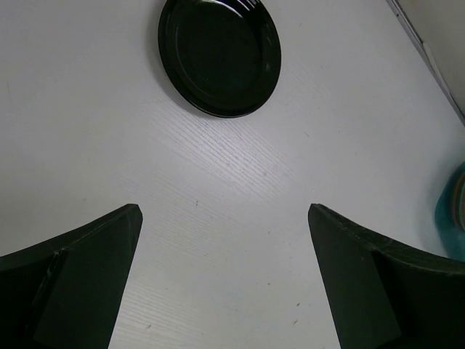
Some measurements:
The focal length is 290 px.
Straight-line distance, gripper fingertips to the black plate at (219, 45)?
Distance is 23.6 centimeters.

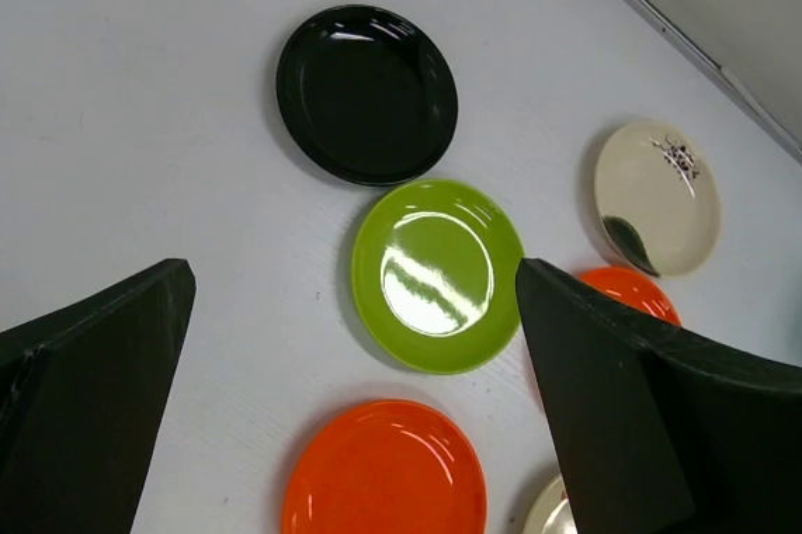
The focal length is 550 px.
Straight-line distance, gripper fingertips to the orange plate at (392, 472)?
Distance is 30.0 centimeters.

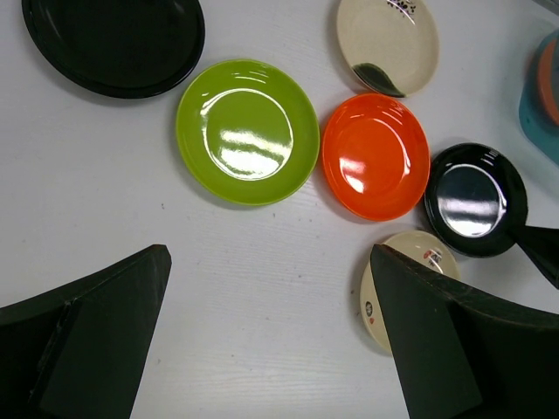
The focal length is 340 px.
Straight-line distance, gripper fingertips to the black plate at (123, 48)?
Distance is 27.5 centimeters.

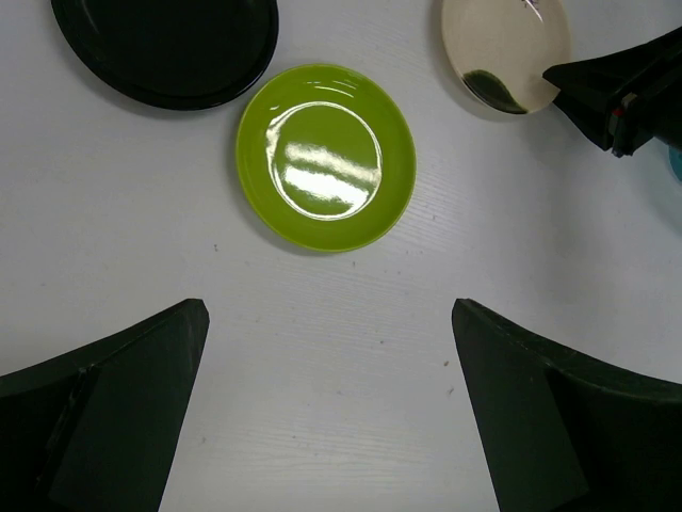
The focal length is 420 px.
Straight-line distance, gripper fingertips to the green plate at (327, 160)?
Distance is 21.9 centimeters.

